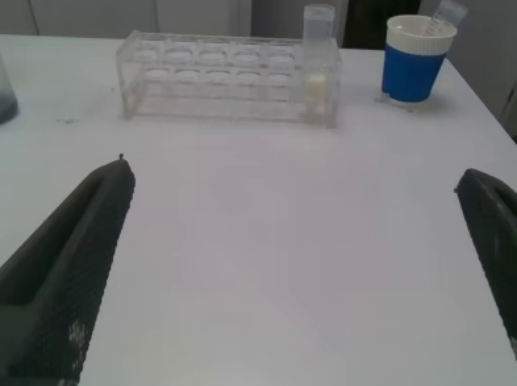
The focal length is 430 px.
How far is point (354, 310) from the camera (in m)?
0.29
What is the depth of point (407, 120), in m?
0.50
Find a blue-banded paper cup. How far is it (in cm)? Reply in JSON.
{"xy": [416, 50], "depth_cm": 47.0}
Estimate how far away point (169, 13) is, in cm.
128.9
